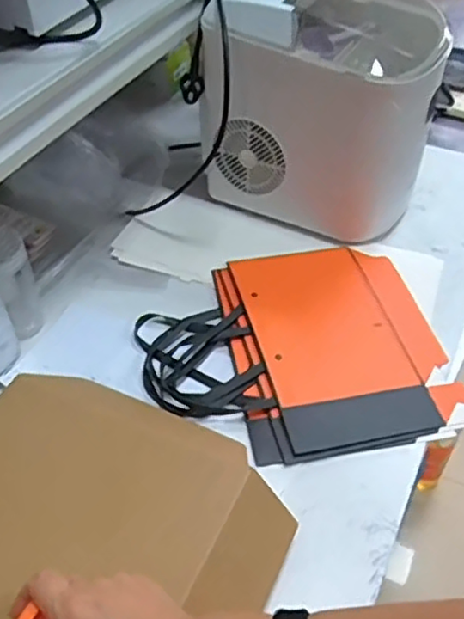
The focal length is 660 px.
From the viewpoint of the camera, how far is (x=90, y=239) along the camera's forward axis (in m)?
0.946

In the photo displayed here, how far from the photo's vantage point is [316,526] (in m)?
0.629

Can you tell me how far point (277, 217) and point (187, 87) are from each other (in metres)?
0.217

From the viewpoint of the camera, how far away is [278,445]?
69.1 centimetres

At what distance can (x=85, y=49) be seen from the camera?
2.302 ft

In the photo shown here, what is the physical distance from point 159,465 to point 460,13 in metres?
2.008

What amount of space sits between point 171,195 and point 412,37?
0.401 meters

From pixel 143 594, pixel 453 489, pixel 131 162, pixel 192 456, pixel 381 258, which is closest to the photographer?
pixel 143 594

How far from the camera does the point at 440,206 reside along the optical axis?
3.339ft

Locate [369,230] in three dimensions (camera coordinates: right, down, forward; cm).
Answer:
(19.9, -11.3, 95.5)

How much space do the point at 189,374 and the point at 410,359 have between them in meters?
0.266

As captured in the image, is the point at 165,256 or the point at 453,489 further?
the point at 453,489

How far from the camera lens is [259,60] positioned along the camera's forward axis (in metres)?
0.805

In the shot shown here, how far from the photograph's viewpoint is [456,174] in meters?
1.060

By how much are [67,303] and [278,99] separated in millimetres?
373

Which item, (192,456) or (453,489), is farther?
(453,489)

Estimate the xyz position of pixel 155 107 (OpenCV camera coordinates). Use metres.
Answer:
(-0.144, -0.377, 1.263)

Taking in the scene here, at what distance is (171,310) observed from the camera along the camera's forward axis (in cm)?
83.7

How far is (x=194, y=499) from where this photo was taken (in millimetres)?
542

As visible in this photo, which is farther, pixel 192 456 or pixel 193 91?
pixel 193 91

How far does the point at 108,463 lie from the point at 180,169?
574 mm

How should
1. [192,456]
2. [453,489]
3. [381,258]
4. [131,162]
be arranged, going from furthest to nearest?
[453,489]
[131,162]
[381,258]
[192,456]

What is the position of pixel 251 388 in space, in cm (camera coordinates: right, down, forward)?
(2.2, 9.0, 74.4)
